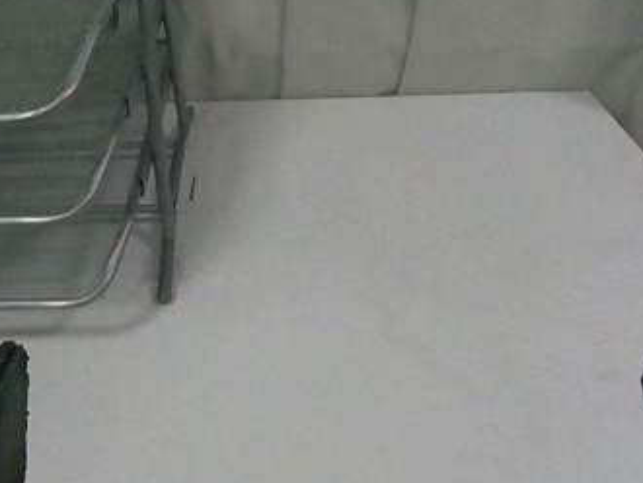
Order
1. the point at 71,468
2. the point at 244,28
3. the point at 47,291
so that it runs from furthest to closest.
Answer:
the point at 244,28 > the point at 47,291 > the point at 71,468

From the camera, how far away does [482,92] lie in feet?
2.479

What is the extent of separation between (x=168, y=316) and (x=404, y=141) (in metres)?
0.286

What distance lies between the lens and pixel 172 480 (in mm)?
401

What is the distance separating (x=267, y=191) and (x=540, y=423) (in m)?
0.273

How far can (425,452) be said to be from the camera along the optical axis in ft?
1.380

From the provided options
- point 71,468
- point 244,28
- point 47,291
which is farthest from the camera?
point 244,28

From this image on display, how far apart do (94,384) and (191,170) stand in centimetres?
23.7

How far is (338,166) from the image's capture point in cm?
64.8

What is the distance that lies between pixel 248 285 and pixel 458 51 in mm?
336

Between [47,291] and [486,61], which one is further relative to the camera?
[486,61]

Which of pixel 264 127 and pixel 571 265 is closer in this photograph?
pixel 571 265

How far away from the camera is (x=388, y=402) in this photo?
44.8 centimetres

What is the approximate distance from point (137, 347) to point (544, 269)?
0.278m

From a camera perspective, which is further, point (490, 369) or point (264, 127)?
point (264, 127)

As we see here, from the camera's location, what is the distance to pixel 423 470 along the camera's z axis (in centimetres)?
41.2

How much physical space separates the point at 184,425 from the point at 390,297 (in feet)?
0.538

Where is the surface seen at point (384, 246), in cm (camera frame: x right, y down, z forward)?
(4.4, 0.3, 56.2)

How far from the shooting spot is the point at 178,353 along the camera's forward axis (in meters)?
0.470

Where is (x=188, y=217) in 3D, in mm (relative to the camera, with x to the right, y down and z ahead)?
(-102, -19, 583)

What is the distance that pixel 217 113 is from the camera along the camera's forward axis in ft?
2.355

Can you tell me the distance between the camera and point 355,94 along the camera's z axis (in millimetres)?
744

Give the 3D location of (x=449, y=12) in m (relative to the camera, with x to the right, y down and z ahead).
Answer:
(0.113, -0.205, 0.690)
